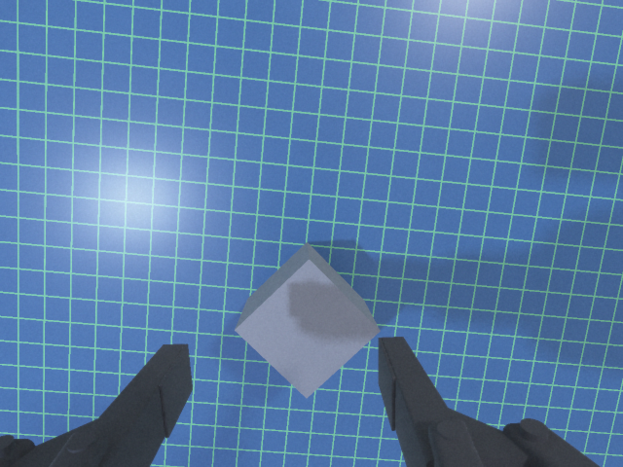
**Question:** Does the end effector have to travel left to line up with the surface at (525, 56)?
**Answer:** No.

**Question:** Does the end effector have to travel left to line up with the surface at (582, 148)?
**Answer:** No.

**Question:** Does the end effector have to travel left to line up with the surface at (339, 211)?
**Answer:** No.

**Question:** Determine the axial distance between the fingertips and the cube at (307, 321). Measure in cm. Just the number.
**Answer:** 6.3

**Question:** how far is the cube at (307, 321) off the gripper centerline, left or right? Measure in cm. Just the number. Count right as positive.
**Answer:** 0.6

**Question:** How much higher or lower than the tool line is the surface at (582, 148), as seen by the wrist camera? Measure in cm. Just the number. Count down as positive.
**Answer:** -6.2

